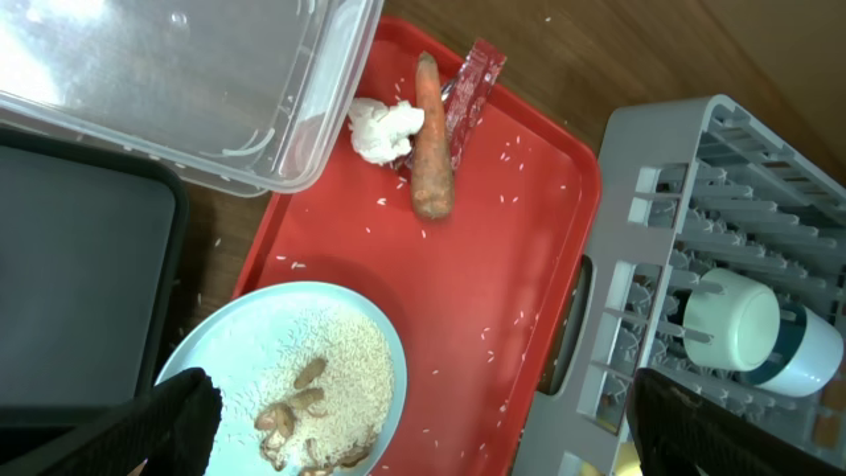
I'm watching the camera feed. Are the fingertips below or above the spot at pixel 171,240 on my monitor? The fingertips appear below the spot at pixel 171,240 in the shot.
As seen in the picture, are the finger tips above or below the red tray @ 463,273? The finger tips appear below the red tray @ 463,273 in the picture.
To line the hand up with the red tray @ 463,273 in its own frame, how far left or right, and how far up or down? You'd move 36 mm right and 128 mm down.
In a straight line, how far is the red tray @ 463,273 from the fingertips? Around 299 mm to the red tray @ 463,273.
